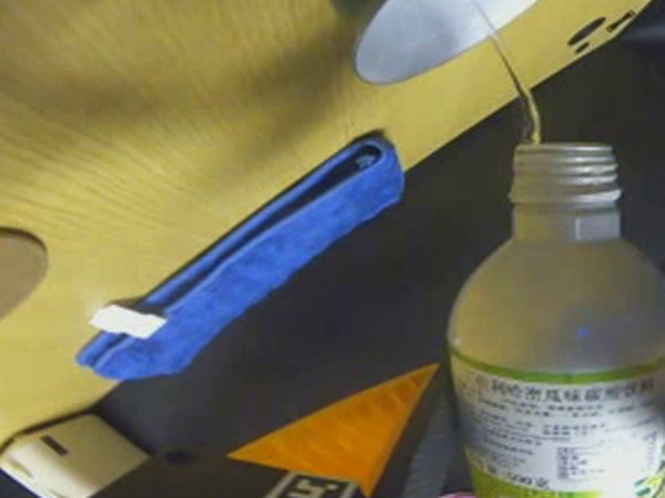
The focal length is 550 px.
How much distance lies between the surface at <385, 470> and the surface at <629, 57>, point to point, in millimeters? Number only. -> 534
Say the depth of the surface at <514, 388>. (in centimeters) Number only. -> 10.4
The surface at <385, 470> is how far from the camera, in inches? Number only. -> 3.8
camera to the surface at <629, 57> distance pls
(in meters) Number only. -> 0.451
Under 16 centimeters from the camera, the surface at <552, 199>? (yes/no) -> yes
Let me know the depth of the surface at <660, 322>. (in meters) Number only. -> 0.097
